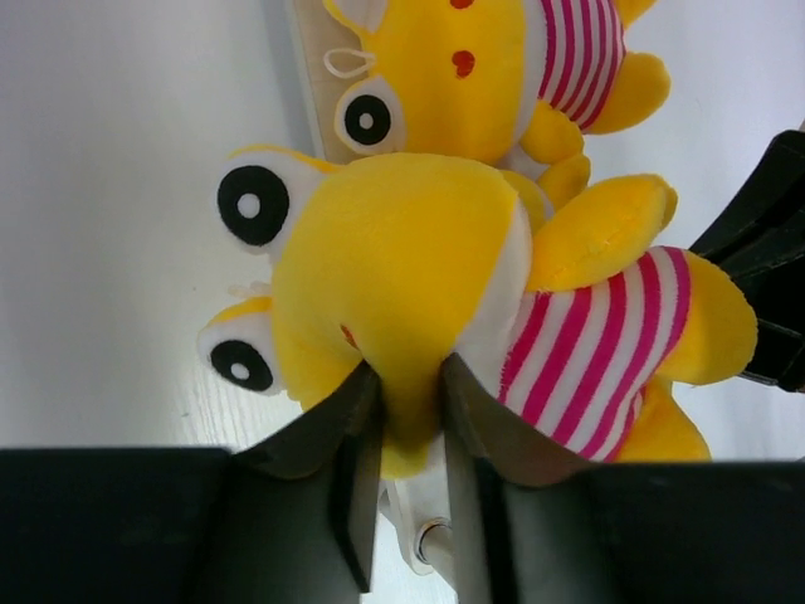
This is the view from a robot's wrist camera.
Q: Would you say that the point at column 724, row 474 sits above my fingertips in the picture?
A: no
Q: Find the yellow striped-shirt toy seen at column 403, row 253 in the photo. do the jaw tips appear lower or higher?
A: lower
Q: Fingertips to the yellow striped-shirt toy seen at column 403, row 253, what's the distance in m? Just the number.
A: 0.042
